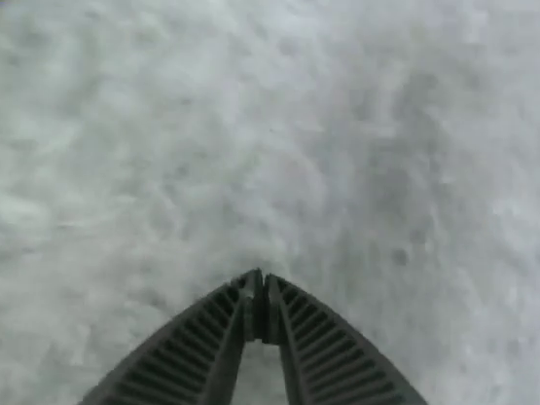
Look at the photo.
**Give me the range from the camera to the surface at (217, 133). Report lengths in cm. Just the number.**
13.5

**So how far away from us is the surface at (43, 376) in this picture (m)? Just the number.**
0.120

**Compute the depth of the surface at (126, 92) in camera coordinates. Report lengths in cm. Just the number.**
13.0

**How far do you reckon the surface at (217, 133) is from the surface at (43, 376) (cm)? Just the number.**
8.2

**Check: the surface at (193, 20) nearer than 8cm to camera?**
nope

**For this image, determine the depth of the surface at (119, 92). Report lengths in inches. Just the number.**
5.1

